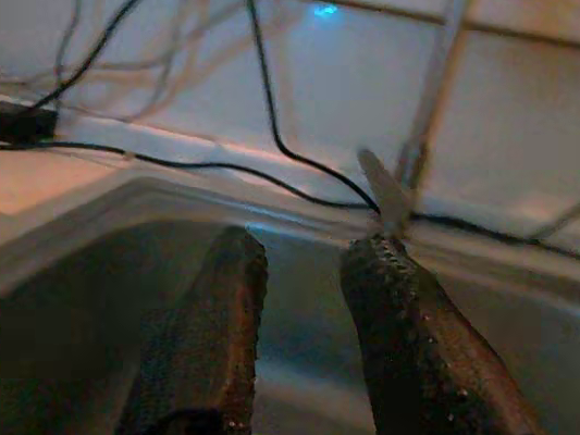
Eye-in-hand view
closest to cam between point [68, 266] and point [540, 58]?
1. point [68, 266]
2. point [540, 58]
1

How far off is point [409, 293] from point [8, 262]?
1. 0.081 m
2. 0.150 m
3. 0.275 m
3

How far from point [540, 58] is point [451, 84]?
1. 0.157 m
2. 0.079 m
2

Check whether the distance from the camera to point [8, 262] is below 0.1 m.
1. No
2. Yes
1

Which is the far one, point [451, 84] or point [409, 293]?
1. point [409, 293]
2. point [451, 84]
2

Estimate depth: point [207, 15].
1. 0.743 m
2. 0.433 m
2

